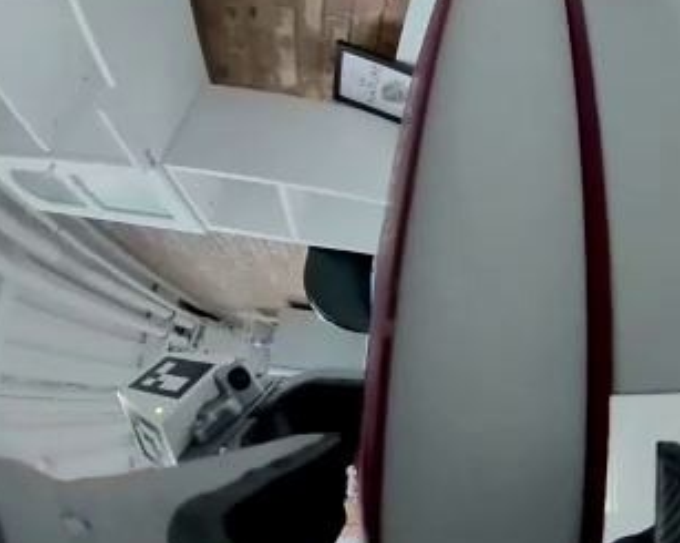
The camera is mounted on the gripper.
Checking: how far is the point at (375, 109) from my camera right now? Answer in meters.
0.75
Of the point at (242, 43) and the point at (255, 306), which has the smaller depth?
point at (242, 43)
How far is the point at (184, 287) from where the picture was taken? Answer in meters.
2.76
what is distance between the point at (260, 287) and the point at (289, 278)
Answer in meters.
0.31
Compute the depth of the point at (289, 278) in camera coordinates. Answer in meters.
2.35
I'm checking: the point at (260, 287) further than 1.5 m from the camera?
yes
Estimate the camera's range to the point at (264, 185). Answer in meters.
1.02
